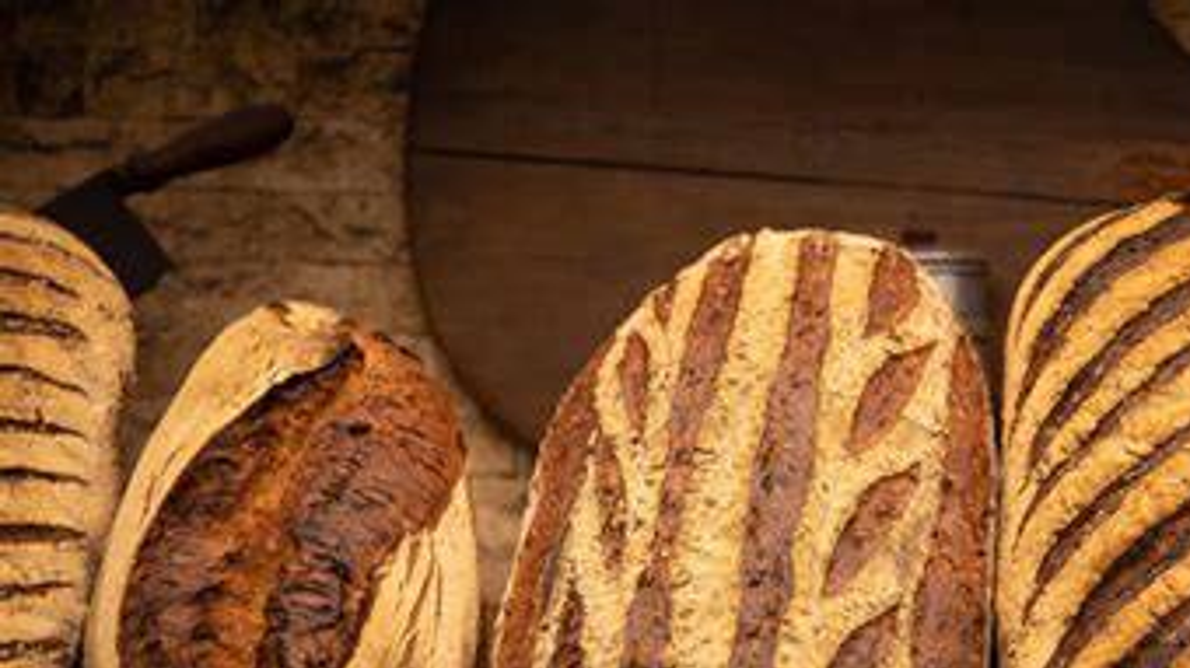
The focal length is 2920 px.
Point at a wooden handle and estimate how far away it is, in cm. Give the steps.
Pixel: (208, 148)
Opposite edges: (117, 180), (292, 117)
Span in the image = √((292 - 117)² + (180 - 117)²) = 186 px
True span ≈ 10.7 cm
Depth = focal length × true span / span in the image = 2920 × 10.7 / 186 = 168.0 cm
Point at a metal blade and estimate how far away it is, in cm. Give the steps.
Pixel: (110, 232)
Opposite edges: (71, 190), (159, 278)
Span in the image = √((159 - 71)² + (278 - 190)²) = 124 px
True span ≈ 7.5 cm
Depth = focal length × true span / span in the image = 2920 × 7.5 / 124 = 176.6 cm
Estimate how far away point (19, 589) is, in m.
1.296
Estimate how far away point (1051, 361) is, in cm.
132.7
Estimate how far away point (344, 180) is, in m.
1.989
